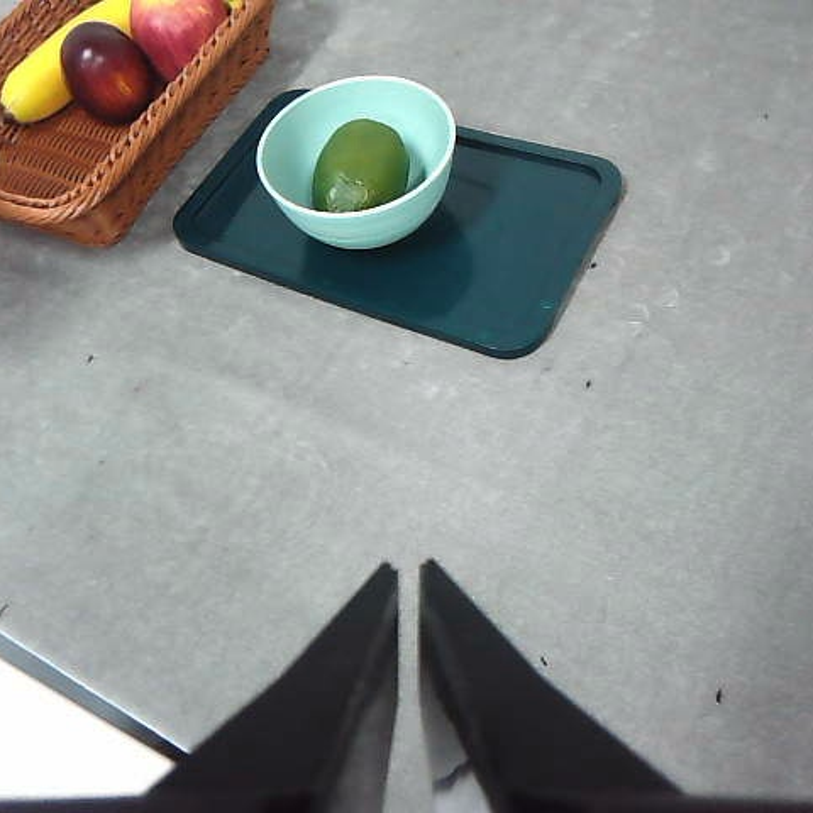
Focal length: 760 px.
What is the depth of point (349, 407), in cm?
43.4
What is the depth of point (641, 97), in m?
0.538
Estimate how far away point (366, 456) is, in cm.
41.6
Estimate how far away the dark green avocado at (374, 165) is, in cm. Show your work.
True size ≈ 5.8 cm
Edge pixels: (315, 165), (409, 165)
Size in pixels = 409 - 315 = 94 px
Depth = focal length × true size / size in pixels = 760 × 5.8 / 94 = 46.9 cm
